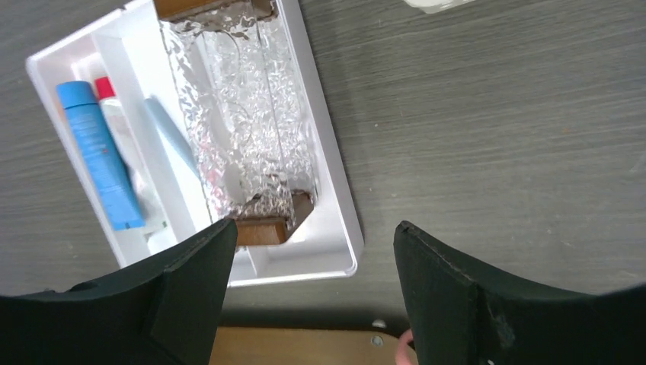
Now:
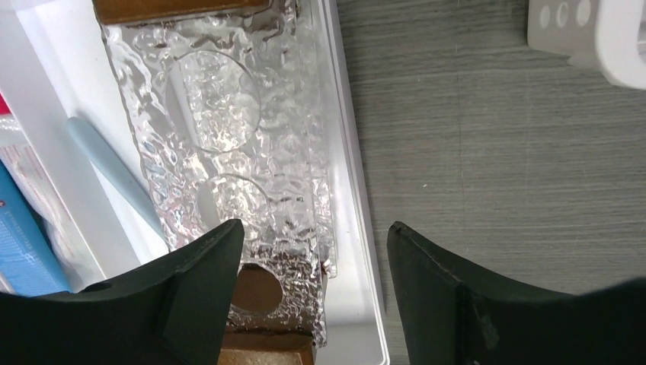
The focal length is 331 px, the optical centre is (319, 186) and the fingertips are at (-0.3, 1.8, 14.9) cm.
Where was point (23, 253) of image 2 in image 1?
[115, 185]
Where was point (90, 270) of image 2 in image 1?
[153, 204]
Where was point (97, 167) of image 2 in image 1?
[160, 129]
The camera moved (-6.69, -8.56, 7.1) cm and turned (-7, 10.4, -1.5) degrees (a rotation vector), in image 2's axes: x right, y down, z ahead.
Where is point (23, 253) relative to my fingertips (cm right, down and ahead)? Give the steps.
Match in image 1: (115, 185)
Lens distortion: small
Without the rotation = (115, 185) rotated by (7, -10.4, 1.5) degrees = (18, 134)
Disparity in y = 134 − 253 = -119 px
Pixels from centre = 134 − 186 = -52 px
Depth = (focal length × move down − pixels from centre × move ahead) / disparity = (331 × (-8.56) − (-52) × 7.1) / (-119) = (-2833.36 − (-369.2)) / (-119) = -2464.16 / (-119) = 20.7 cm
Right of the camera ≈ -18.7 cm
Down from the camera ≈ 4.3 cm
Offset = (right, down, depth) − fingertips = (-18.7, 4.3, 20.7) − (-0.3, 1.8, 14.9) = (-18.4, 2.5, 5.8) cm
Between the fingers? no
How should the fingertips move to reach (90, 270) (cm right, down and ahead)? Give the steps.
Match in image 1: (153, 204)
Lens distortion: small
Without the rotation = (153, 204) rotated by (7, -10.4, 1.5) degrees = (69, 157)
Disparity in y = 157 − 270 = -113 px
Pixels from centre = 157 − 186 = -29 px
Depth = (focal length × move down − pixels from centre × move ahead) / disparity = (331 × (-8.56) − (-29) × 7.1) / (-113) = (-2833.36 − (-205.9)) / (-113) = -2627.46 / (-113) = 23.3 cm
Right of the camera ≈ -16.4 cm
Down from the camera ≈ 6.0 cm
Offset = (right, down, depth) − fingertips = (-16.4, 6.0, 23.3) − (-0.3, 1.8, 14.9) = (-16.1, 4.2, 8.4) cm
Between the fingers? no
